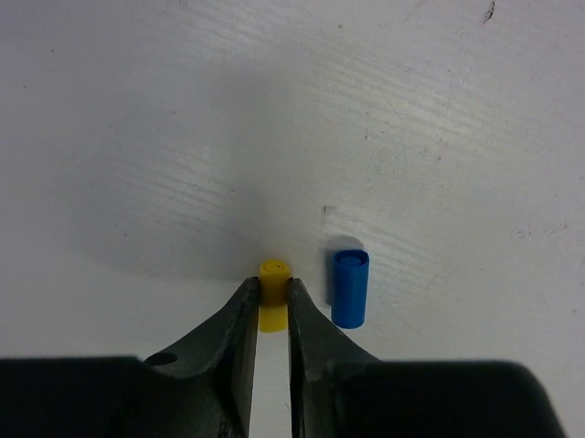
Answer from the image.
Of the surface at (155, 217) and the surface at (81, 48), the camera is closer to the surface at (81, 48).
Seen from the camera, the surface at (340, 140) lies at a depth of 13 cm.
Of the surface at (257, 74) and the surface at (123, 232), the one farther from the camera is the surface at (123, 232).
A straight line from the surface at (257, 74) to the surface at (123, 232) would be 8 cm long.
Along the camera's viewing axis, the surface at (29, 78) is 12 cm out.
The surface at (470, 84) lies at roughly 13 cm from the camera.
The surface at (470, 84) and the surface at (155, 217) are 13 cm apart.
